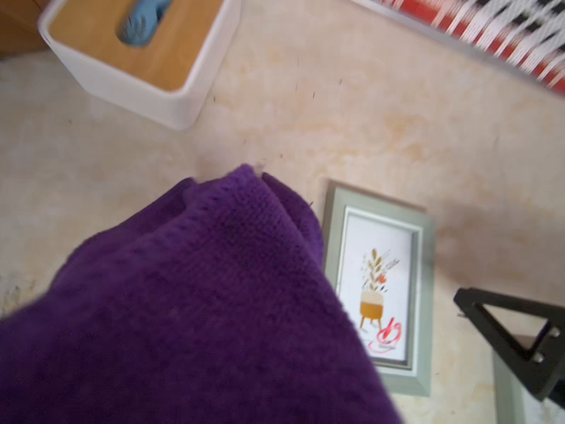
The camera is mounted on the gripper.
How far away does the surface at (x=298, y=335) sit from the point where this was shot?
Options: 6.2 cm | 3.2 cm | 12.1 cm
6.2 cm
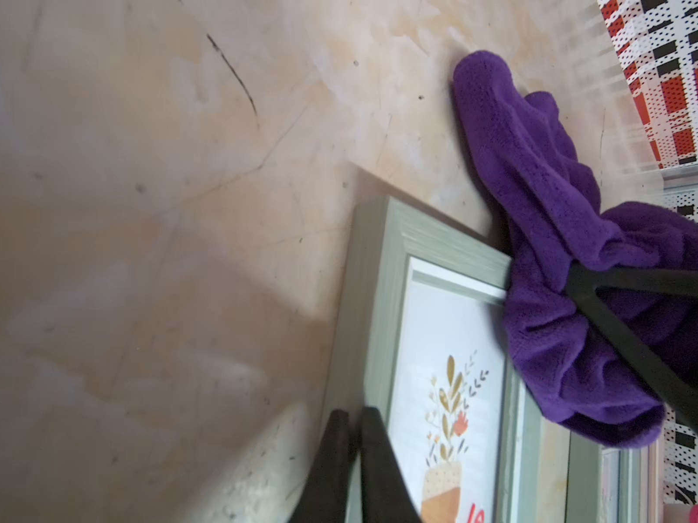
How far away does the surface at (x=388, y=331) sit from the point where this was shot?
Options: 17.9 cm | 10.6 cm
10.6 cm
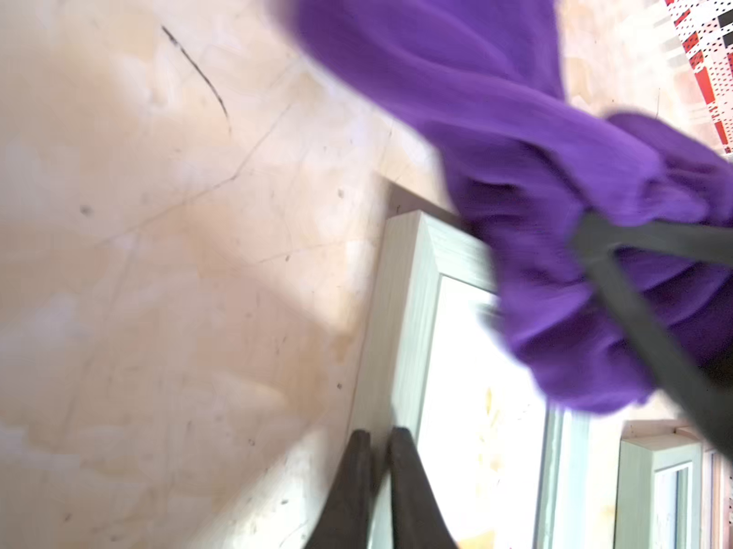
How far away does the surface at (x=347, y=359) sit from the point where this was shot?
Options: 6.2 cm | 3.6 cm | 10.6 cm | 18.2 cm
10.6 cm
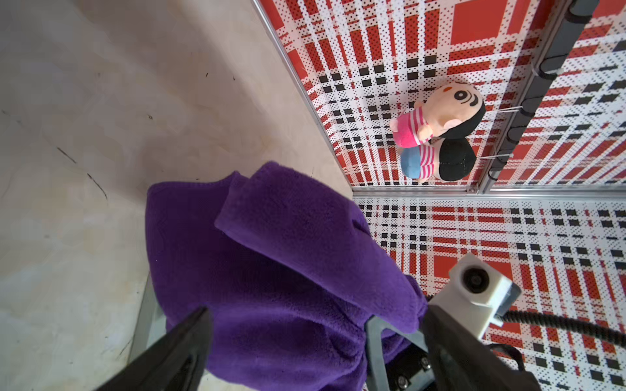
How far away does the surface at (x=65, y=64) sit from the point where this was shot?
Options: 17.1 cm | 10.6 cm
17.1 cm
